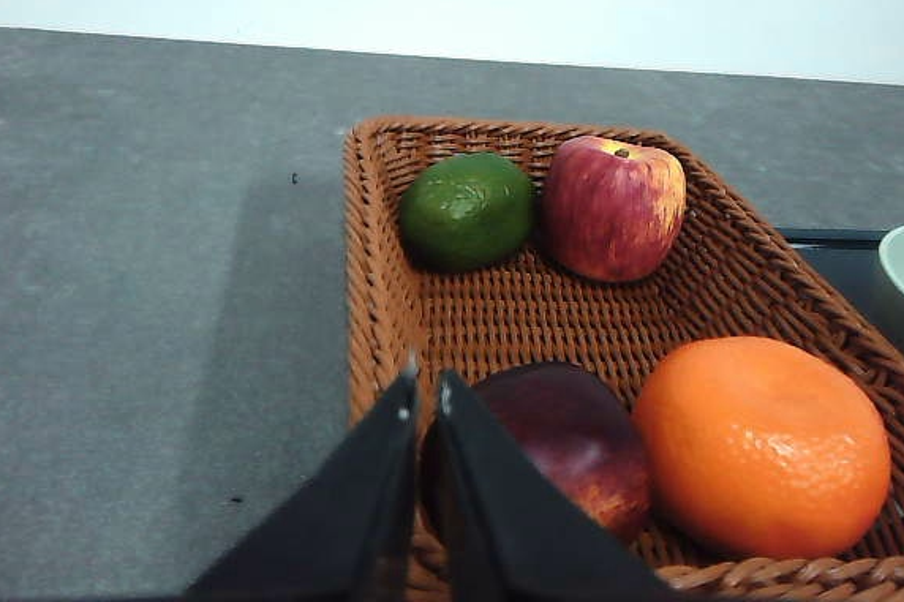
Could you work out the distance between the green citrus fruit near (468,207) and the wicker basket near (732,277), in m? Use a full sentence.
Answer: The segment joining the green citrus fruit near (468,207) and the wicker basket near (732,277) has a length of 0.127 m.
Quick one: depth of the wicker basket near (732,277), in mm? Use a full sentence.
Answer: Seen from the camera, the wicker basket near (732,277) lies at a depth of 337 mm.
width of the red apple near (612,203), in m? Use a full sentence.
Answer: The real-world width of the red apple near (612,203) is close to 0.068 m.
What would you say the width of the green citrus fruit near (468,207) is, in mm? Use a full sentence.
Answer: To grasp the green citrus fruit near (468,207), the gripper must open about 69 mm.
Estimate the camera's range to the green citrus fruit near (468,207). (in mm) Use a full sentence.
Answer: Along the camera's viewing axis, the green citrus fruit near (468,207) is 343 mm out.
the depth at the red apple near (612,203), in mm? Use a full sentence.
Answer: The z-distance from the camera to the red apple near (612,203) is 340 mm.
